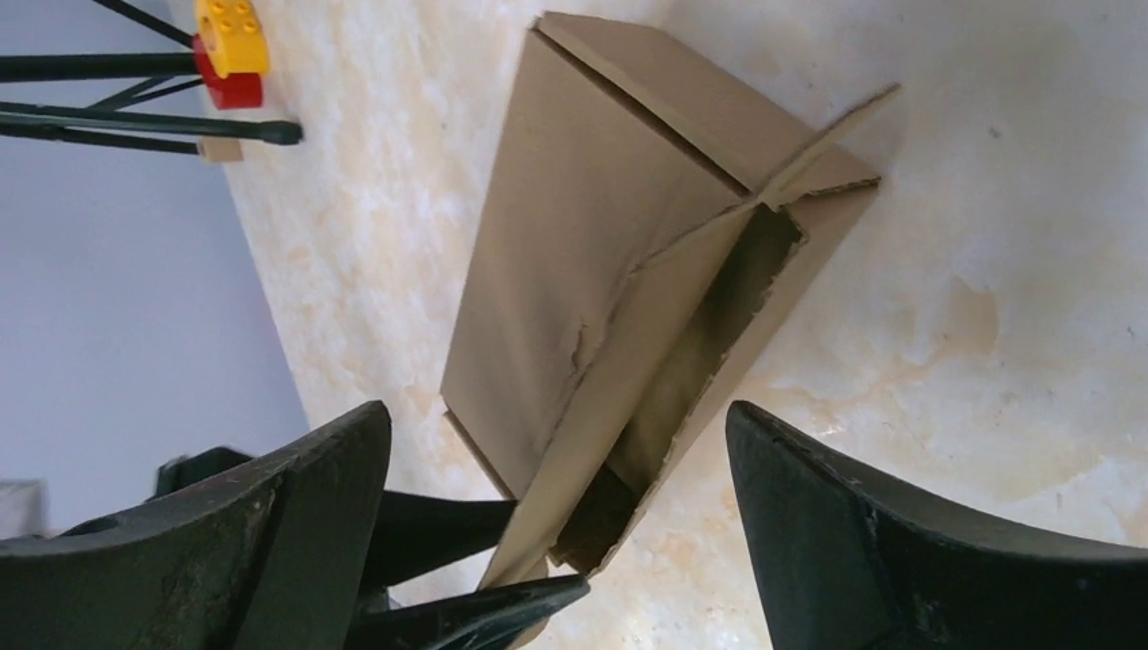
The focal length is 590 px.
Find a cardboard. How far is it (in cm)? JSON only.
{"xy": [676, 203], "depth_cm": 14.3}
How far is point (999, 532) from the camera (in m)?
0.070
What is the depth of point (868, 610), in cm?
7.9
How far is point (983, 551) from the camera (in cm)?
5.9
